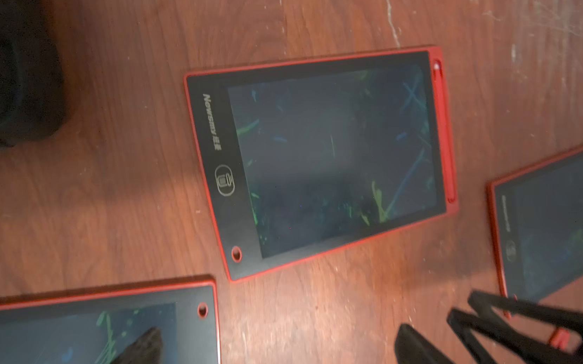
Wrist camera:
The point at (443, 76) has a depth from the camera of 22.5 centimetres.
The point at (445, 242) sits deeper in the scene than the point at (283, 178), by 4.7 centimetres.
In the comparison between the point at (391, 96) and the point at (216, 172), the closer to the camera is the point at (216, 172).
In this image, the depth of the point at (300, 170) is roughly 18.8 centimetres.
